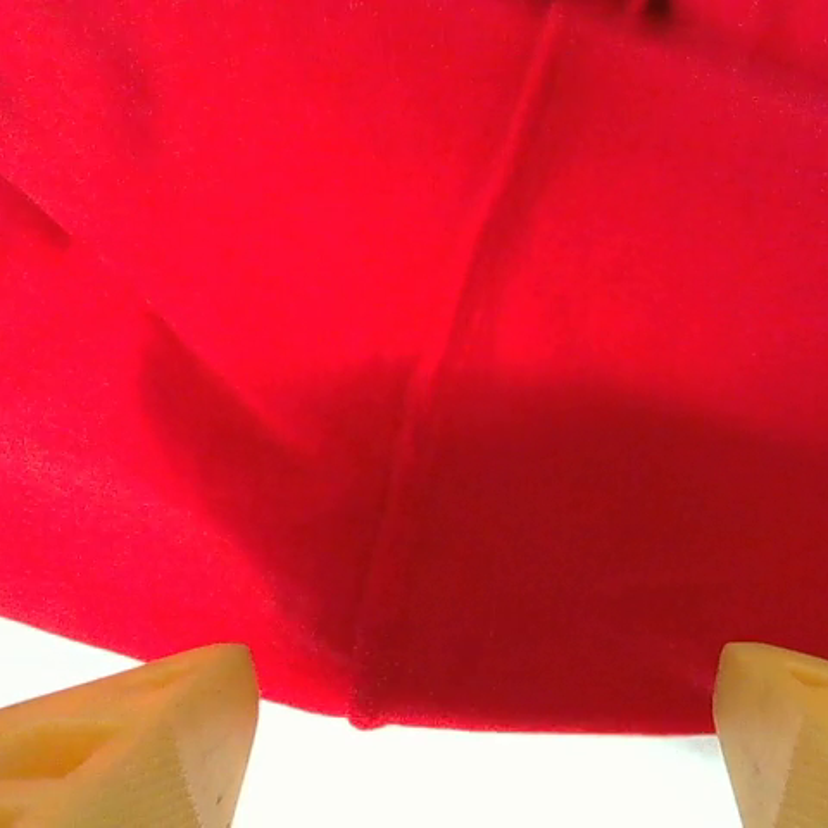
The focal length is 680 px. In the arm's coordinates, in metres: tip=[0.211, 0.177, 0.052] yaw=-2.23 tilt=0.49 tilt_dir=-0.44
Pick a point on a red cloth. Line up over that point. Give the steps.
Red cloth: at (485, 361)
Going straight down, the gripper lands at: (509, 605)
Error right in the image ≈ -0.004 m
Error up in the image ≈ 0.048 m
Image right, in the arm's axes = (cos(yaw), sin(yaw)) = (cos(-2.23), sin(-2.23)) = (-0.612, -0.790)
Image up, in the arm's axes = (-sin(yaw), cos(yaw)) = (0.790, -0.612)
Move = error right × image right + error up × image up = -0.004 × (-0.612, -0.790) + 0.048 × (0.790, -0.612) = (0.040, -0.026) m
Target = tip + move = (0.211, 0.177) + (0.040, -0.026) = (0.251, 0.151) m
Length of the move = √(0.040² + (-0.026)²) = 0.048 m
Lined up before moving (within 0.02 m)? 0.048 ≥ 0.02, so no
